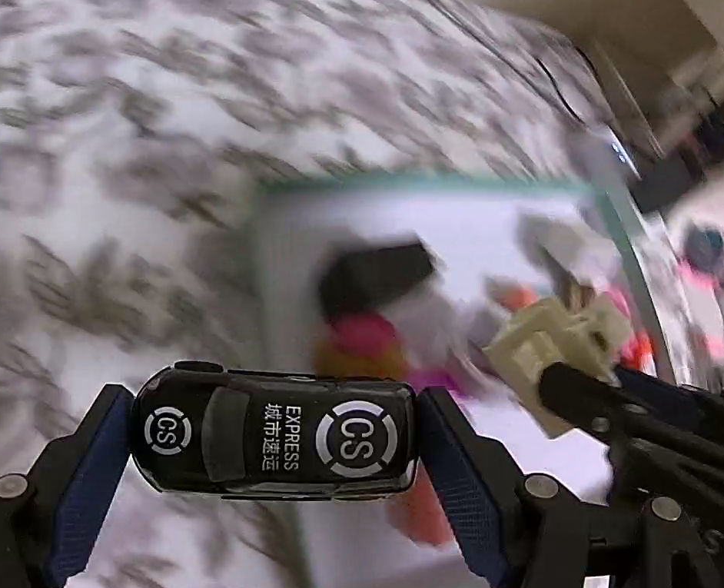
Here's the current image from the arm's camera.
What's the depth of pixel (515, 446) in this frame in cm?
26.5 cm.
Order pixel (48, 346) and pixel (196, 154) by distance to the camera: which is closest?
Pixel (48, 346).
Which object has the greater depth, pixel (433, 309) or pixel (322, 456)?
Pixel (433, 309).
Tell me the distance from the viewpoint to pixel (175, 49). Report lengths in cm.
29.0 cm.
